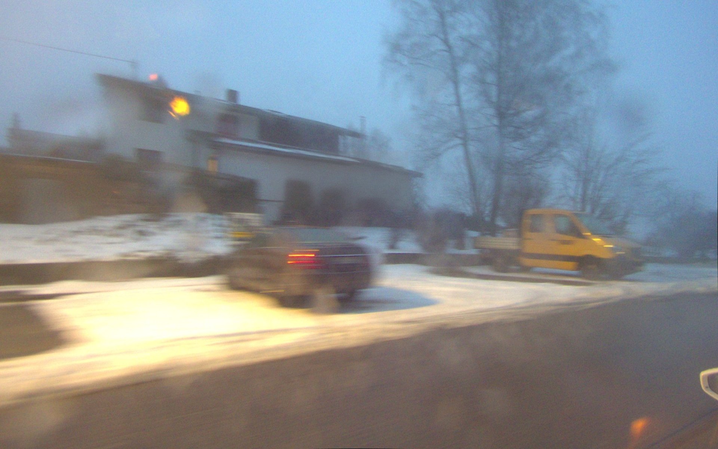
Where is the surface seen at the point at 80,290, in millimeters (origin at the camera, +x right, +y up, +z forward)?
(-6162, -1336, 8059)

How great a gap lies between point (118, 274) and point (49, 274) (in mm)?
1410

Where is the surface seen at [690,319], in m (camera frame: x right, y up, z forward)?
(5.52, -1.49, 6.17)

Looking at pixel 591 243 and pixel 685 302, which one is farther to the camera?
pixel 591 243

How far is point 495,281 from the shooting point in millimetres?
9549

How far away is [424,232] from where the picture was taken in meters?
15.3

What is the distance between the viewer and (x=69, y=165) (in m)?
11.9

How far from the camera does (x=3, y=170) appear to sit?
11.1m

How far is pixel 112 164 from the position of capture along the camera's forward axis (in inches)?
497

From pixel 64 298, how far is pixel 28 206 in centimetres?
597

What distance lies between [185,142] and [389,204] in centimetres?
1418

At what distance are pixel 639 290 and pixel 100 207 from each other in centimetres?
1598

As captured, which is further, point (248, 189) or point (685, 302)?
point (248, 189)

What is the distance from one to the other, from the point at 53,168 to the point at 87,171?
861 millimetres

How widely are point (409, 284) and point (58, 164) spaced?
38.1ft

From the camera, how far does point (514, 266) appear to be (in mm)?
15002

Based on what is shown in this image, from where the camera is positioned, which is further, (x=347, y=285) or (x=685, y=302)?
(x=685, y=302)

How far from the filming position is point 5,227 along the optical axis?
34.3 ft

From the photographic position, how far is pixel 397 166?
87.5 feet

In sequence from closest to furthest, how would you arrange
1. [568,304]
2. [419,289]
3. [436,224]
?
[568,304], [419,289], [436,224]

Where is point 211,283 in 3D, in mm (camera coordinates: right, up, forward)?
(-3811, -1378, 9335)

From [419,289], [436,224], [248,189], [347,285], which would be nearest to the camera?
[347,285]

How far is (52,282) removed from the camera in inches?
339
